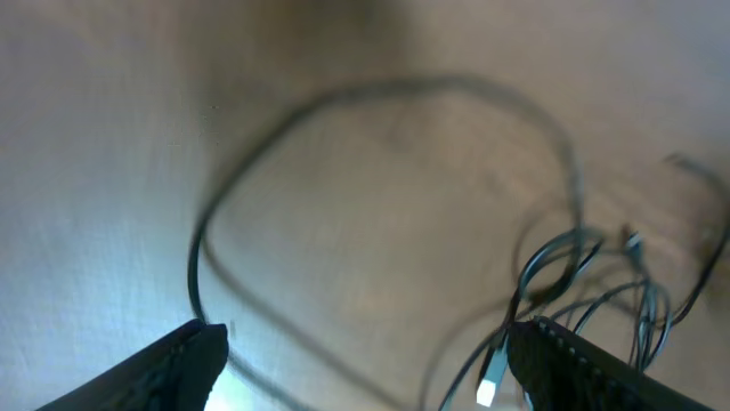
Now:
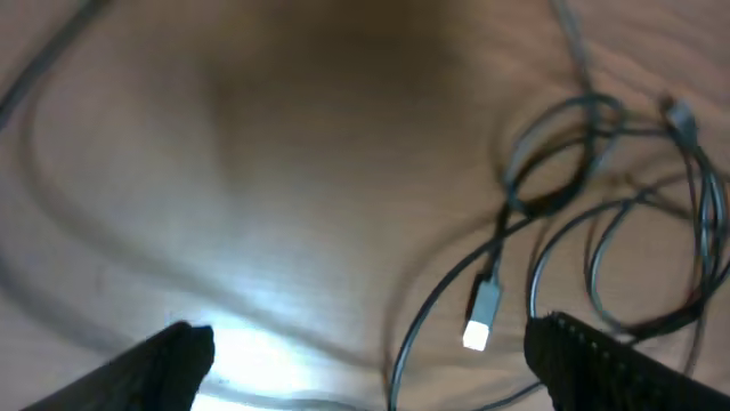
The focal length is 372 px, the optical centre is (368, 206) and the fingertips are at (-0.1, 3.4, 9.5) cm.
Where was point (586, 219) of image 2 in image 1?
[565, 313]
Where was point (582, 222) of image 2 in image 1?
[562, 315]
